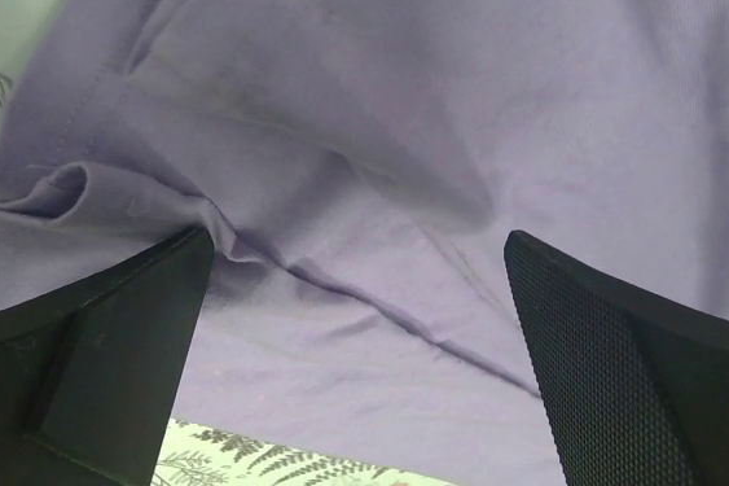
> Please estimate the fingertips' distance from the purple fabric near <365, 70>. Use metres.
My estimate: 0.051 metres.
